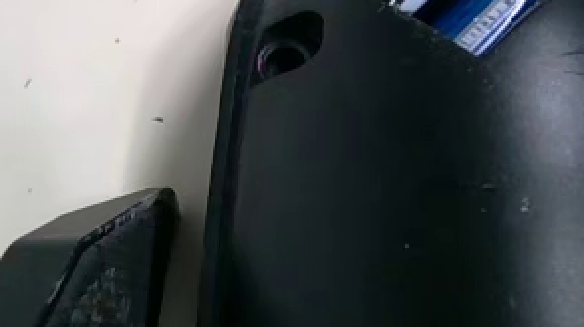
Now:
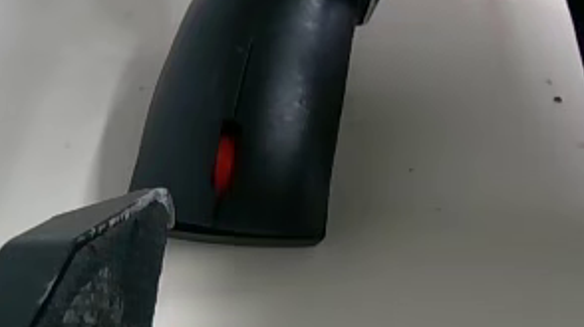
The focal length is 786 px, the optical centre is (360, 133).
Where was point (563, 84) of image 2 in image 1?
out of view
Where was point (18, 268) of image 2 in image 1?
on the gripper
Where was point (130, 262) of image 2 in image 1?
on the gripper
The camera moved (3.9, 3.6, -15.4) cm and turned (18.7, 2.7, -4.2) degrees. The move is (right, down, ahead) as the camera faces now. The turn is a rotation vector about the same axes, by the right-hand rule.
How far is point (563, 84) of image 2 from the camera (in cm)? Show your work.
Same point in image 1: out of view, so can't triangulate
Estimated depth ~ 29.1 cm
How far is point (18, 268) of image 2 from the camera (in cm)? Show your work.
Same point in image 1: it moves with the camera, so can't triangulate
Estimated depth ~ 7.0 cm
